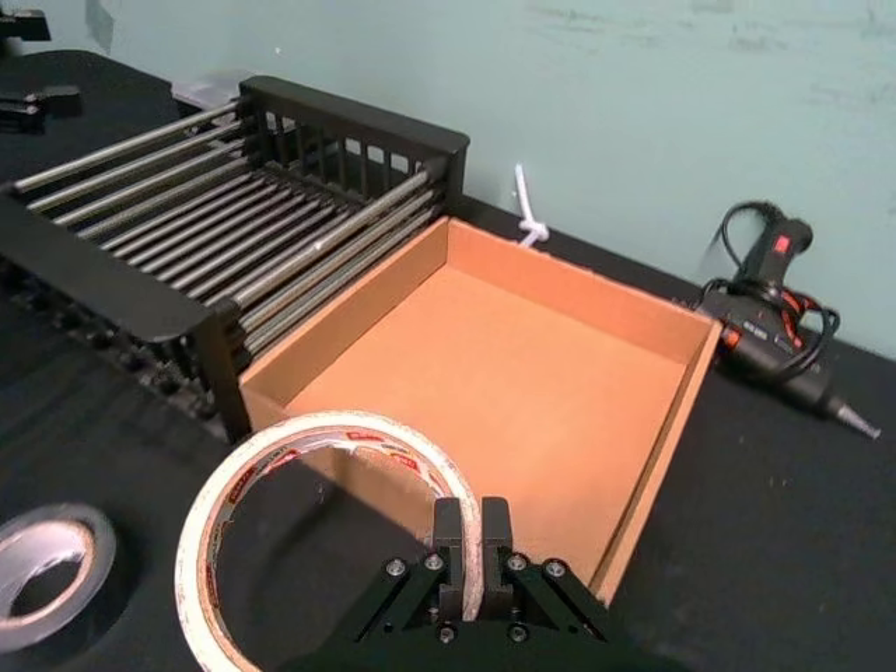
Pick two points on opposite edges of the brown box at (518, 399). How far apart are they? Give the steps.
Physical size ≈ 20.1 cm
Edges: (318, 312), (668, 464)
Apparent size = √((668 - 318)² + (464 - 312)²) = 382 px
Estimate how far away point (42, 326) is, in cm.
35.4
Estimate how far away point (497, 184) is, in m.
0.495
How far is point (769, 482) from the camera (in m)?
0.296
